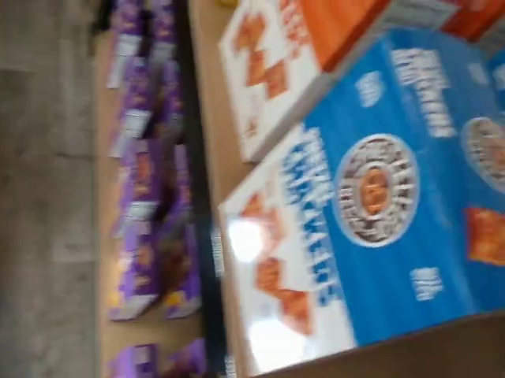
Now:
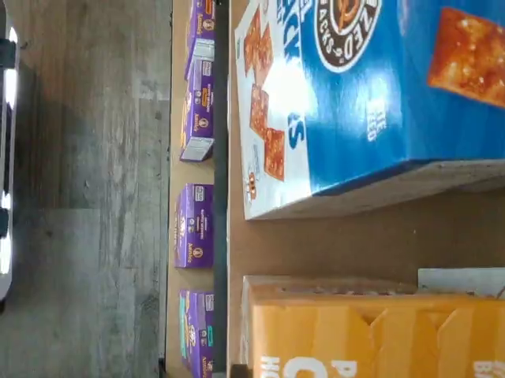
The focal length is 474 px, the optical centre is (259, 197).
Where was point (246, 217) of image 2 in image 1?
[255, 374]
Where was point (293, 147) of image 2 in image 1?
[324, 306]
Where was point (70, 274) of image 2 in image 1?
out of view
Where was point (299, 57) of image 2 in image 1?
[325, 232]
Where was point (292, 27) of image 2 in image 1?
[311, 209]
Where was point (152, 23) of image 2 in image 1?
[75, 188]
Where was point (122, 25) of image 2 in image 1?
[44, 192]
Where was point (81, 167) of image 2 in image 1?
out of view
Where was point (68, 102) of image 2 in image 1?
out of view
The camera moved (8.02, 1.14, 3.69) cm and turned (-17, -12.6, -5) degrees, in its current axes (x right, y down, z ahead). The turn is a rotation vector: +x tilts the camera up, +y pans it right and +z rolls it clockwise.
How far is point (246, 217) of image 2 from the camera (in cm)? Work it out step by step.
In image 1: (255, 374)
Lens distortion: small
Corrected for the turn = (255, 374) rotated by (17, 12.6, 5) degrees = (349, 231)
Parallax in x = 349 - 246 = 103 px
Pixels from centre = 349 - 259 = 90 px
Depth = (focal length * move right - pixels from centre * move ahead) / parallax = (474 * 8.02 - 90 * 3.69) / 103 = (3801.48 - 332.1) / 103 = 3469.38 / 103 = 33.7 cm
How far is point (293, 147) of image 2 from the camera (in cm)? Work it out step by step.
In image 1: (324, 306)
Lens distortion: small
Corrected for the turn = (324, 306) rotated by (17, 12.6, 5) degrees = (429, 175)
Parallax in x = 429 - 293 = 136 px
Pixels from centre = 429 - 259 = 170 px
Depth = (focal length * move right - pixels from centre * move ahead) / parallax = (474 * 8.02 - 170 * 3.69) / 136 = (3801.48 - 627.3) / 136 = 3174.18 / 136 = 23.3 cm
